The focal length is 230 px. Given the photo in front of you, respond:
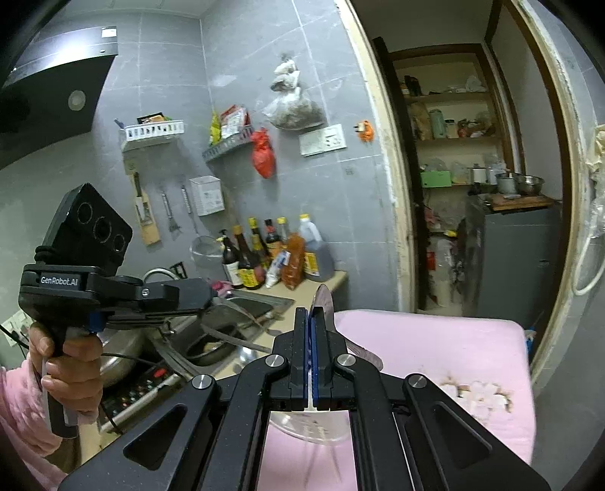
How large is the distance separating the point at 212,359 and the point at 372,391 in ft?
2.148

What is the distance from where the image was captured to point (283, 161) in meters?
0.856

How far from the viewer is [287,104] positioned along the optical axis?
65.0 cm

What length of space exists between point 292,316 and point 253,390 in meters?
0.649

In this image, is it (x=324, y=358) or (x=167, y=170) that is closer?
(x=324, y=358)

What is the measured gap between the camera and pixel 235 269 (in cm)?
93.0

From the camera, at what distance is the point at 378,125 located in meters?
0.625

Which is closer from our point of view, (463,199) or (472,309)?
(472,309)

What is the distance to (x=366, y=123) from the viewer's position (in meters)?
0.627

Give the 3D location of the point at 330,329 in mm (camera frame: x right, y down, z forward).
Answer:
(12, 35, 104)

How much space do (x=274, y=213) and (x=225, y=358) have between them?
62.2 centimetres

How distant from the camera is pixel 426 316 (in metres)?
0.503

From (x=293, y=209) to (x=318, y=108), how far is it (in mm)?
414

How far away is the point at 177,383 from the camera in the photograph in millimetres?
457

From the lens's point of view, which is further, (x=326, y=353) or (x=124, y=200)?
(x=124, y=200)

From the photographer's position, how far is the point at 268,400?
66 millimetres

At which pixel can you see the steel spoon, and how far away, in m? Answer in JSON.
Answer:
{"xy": [323, 302], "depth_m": 0.124}

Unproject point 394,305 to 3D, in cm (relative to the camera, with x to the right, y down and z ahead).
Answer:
(35.4, 19.9, 85.3)
